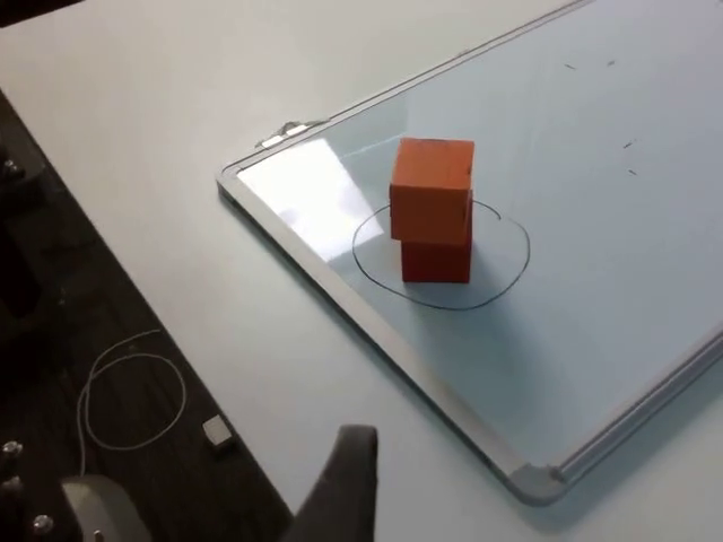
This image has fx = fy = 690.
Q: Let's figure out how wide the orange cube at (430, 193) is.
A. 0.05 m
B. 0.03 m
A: A. 0.05 m
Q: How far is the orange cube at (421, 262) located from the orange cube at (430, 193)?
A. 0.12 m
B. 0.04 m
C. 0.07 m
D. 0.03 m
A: C. 0.07 m
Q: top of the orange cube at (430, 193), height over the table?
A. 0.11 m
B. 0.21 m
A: A. 0.11 m
